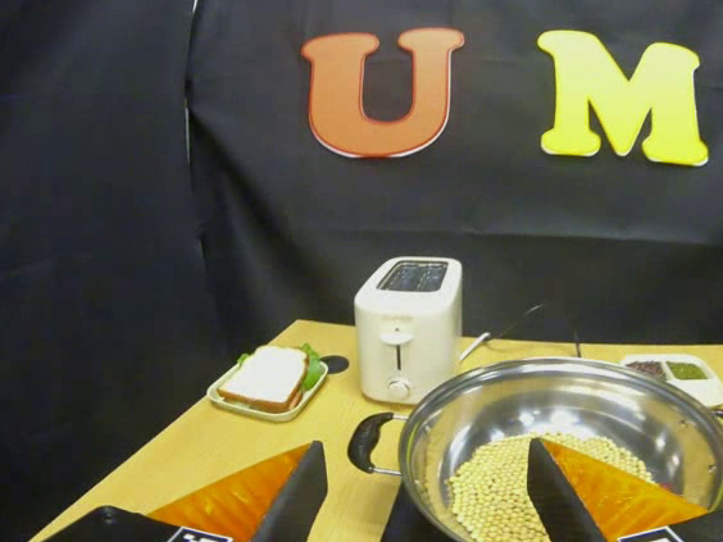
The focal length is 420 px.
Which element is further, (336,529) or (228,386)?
(228,386)

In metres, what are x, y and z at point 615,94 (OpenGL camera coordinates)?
(0.451, 0.381, -0.582)

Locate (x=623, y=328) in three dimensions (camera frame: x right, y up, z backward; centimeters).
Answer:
(51.2, -13.2, -68.1)

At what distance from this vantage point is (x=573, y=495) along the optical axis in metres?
0.089

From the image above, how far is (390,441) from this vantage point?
0.425 metres

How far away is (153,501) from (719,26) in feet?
4.185

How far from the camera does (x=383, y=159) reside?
28.78 inches

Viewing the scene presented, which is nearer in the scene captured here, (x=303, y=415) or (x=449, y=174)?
(x=303, y=415)

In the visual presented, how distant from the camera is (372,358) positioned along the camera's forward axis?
0.482 metres

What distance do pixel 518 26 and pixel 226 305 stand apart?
2.864ft

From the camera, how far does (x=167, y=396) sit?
741 millimetres

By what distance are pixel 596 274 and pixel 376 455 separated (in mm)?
556

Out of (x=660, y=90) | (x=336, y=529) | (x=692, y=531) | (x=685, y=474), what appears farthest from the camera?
(x=660, y=90)

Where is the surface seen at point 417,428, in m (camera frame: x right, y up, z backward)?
(0.039, -0.139, -0.295)

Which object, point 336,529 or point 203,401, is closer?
point 336,529

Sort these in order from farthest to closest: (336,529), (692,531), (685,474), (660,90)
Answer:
(660,90)
(336,529)
(685,474)
(692,531)

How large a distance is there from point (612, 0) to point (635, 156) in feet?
1.256

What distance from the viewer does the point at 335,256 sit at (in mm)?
807

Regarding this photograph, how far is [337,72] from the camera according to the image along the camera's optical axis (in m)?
0.699

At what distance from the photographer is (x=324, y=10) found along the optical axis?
0.666 metres

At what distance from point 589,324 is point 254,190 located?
735mm

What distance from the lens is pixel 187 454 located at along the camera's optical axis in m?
0.398

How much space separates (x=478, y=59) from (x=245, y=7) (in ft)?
1.723
